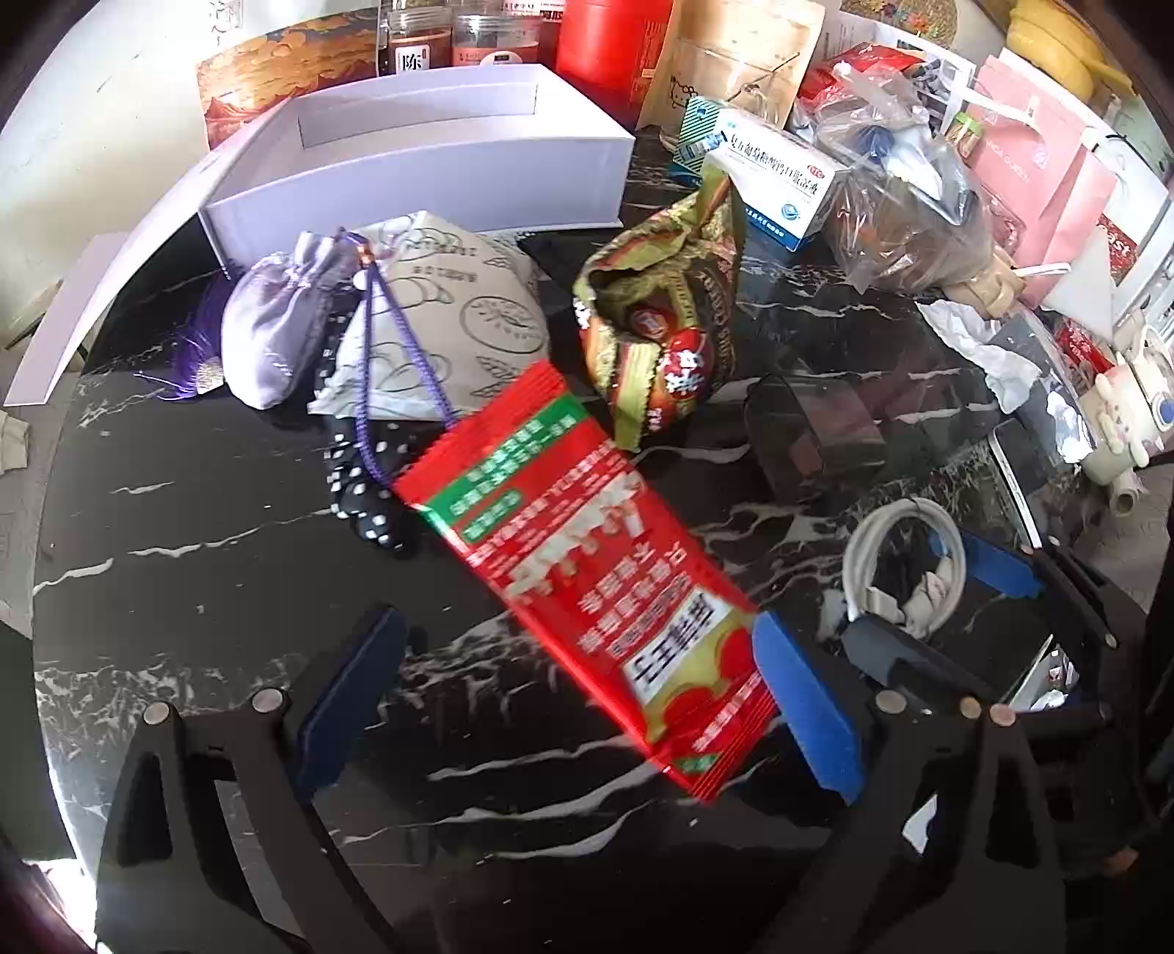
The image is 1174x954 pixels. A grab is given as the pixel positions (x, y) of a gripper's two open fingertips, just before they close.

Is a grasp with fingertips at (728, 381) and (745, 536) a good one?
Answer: No

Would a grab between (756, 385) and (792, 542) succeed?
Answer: Yes

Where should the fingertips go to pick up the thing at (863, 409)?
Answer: [[770, 391], [821, 534]]

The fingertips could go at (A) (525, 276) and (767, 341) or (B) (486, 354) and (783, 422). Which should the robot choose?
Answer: A

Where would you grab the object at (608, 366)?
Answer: [[548, 282], [745, 331]]

